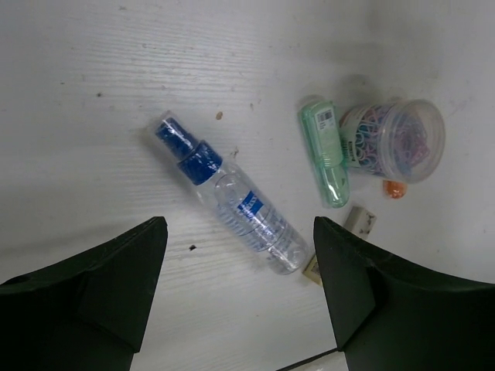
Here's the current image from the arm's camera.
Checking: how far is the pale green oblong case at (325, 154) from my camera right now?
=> Approx. 22.5 cm.
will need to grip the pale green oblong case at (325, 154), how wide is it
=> Approx. 2.4 cm.
